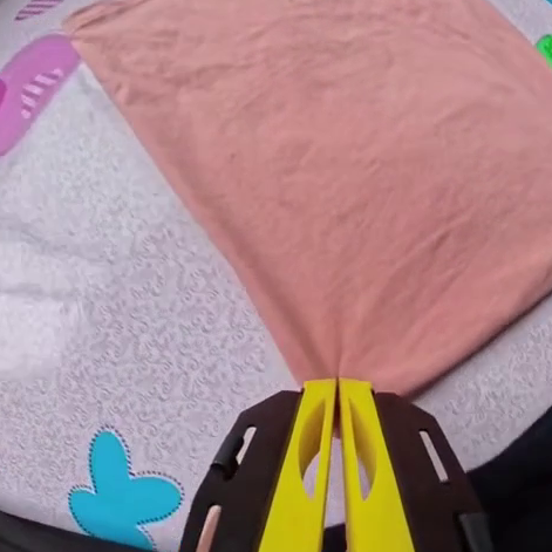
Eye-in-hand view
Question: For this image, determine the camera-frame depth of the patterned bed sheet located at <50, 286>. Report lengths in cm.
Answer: Approximately 22.6 cm.

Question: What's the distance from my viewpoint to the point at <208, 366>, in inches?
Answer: Close to 7.4 in.

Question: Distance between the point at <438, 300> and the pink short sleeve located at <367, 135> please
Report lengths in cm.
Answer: Estimated: 10.1 cm.

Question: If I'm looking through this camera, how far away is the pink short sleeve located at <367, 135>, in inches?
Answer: Its depth is about 7.2 in.

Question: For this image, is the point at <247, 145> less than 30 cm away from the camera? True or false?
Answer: True.

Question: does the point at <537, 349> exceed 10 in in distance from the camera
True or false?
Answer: False.

